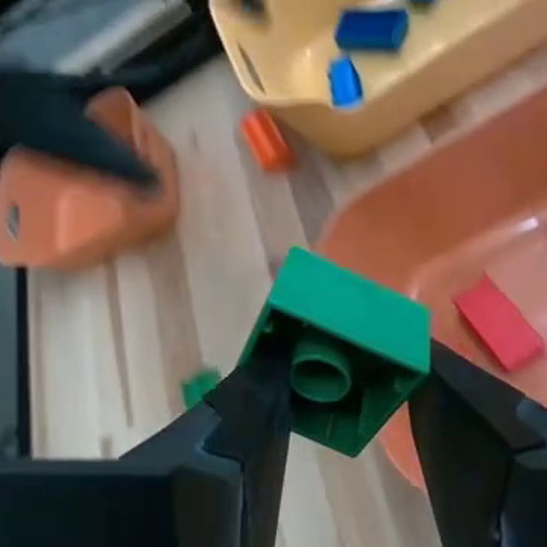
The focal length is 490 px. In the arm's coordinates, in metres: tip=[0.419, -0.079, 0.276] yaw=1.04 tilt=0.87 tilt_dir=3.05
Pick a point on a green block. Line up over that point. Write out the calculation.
Green block: at (354, 325)
Spot straight below the gripper: (340, 361)
Gap right in the picture ≈ 0.011 m
Gap up in the picture ≈ 0.001 m
Picture right, in the arm's axes = (cos(yaw), sin(yaw)) = (cos(1.04), sin(1.04)) = (0.506, 0.862)
Picture up, in the arm's axes = (-sin(yaw), cos(yaw)) = (-0.862, 0.506)
Move = gap right × picture right + gap up × picture up = 0.011 × (0.506, 0.862) + 0.001 × (-0.862, 0.506) = (0.005, 0.010) m
Target = tip + move = (0.419, -0.079) + (0.005, 0.010) = (0.424, -0.069) m
Length of the move = √(0.005² + 0.010²) = 0.011 m
Lined up to begin with (within 0.02 m)? 0.011 < 0.02, so yes
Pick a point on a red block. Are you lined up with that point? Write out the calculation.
Red block: at (506, 333)
Spot straight below the gripper: (340, 361)
Gap right in the picture ≈ 0.026 m
Gap up in the picture ≈ 0.067 m
Picture right, in the arm's axes = (cos(yaw), sin(yaw)) = (cos(1.04), sin(1.04)) = (0.506, 0.862)
Picture up, in the arm's axes = (-sin(yaw), cos(yaw)) = (-0.862, 0.506)
Move = gap right × picture right + gap up × picture up = 0.026 × (0.506, 0.862) + 0.067 × (-0.862, 0.506) = (-0.045, 0.056) m
Target = tip + move = (0.419, -0.079) + (-0.045, 0.056) = (0.374, -0.023) m
Length of the move = √((-0.045)² + 0.056²) = 0.072 m
Lined up (within 0.02 m)? 0.072 ≥ 0.02, so no
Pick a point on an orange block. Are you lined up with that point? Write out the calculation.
Orange block: at (260, 129)
Spot straight below the gripper: (340, 361)
Gap right in the picture ≈ -0.164 m
Gap up in the picture ≈ 0.298 m
Picture right, in the arm's axes = (cos(yaw), sin(yaw)) = (cos(1.04), sin(1.04)) = (0.506, 0.862)
Picture up, in the arm's axes = (-sin(yaw), cos(yaw)) = (-0.862, 0.506)
Move = gap right × picture right + gap up × picture up = -0.164 × (0.506, 0.862) + 0.298 × (-0.862, 0.506) = (-0.340, 0.009) m
Target = tip + move = (0.419, -0.079) + (-0.340, 0.009) = (0.079, -0.070) m
Length of the move = √((-0.340)² + 0.009²) = 0.340 m
Lined up (within 0.02 m)? 0.340 ≥ 0.02, so no
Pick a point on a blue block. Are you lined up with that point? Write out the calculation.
Blue block: at (371, 29)
Spot straight below the gripper: (340, 361)
Gap right in the picture ≈ -0.042 m (measured parallel to the ground, though from here the point appears right of the landing spot)
Gap up in the picture ≈ 0.358 m
Picture right, in the arm's axes = (cos(yaw), sin(yaw)) = (cos(1.04), sin(1.04)) = (0.506, 0.862)
Picture up, in the arm's axes = (-sin(yaw), cos(yaw)) = (-0.862, 0.506)
Move = gap right × picture right + gap up × picture up = -0.042 × (0.506, 0.862) + 0.358 × (-0.862, 0.506) = (-0.330, 0.145) m
Target = tip + move = (0.419, -0.079) + (-0.330, 0.145) = (0.089, 0.066) m
Length of the move = √((-0.330)² + 0.145²) = 0.360 m
Lined up (within 0.02 m)? 0.360 ≥ 0.02, so no
